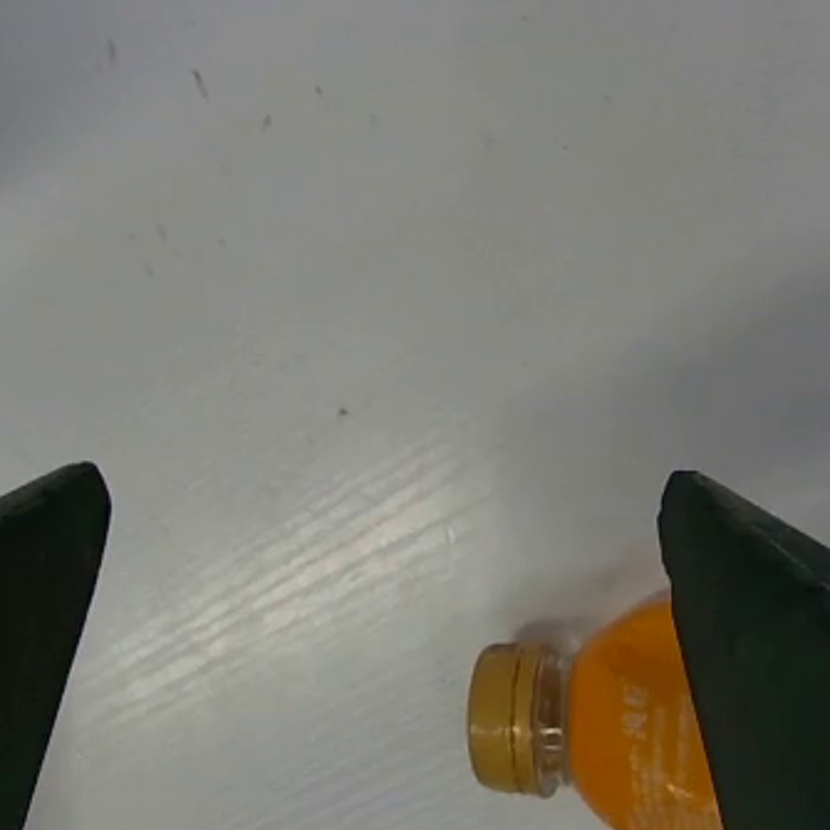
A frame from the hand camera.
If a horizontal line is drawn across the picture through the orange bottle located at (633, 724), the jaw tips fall above it.
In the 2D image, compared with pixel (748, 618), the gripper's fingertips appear higher.
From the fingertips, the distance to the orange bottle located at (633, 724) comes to 12.1 centimeters.
